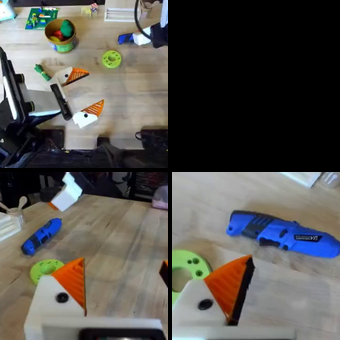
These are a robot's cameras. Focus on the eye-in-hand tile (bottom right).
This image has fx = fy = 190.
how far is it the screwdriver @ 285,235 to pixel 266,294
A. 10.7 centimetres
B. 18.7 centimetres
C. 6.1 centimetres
A
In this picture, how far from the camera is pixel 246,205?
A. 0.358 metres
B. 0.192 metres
A
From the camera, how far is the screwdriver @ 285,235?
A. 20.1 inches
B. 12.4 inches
B
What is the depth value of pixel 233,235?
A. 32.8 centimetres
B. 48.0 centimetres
A
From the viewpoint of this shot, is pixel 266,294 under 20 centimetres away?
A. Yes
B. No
B
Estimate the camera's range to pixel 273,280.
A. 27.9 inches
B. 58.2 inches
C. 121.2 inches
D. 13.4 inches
D
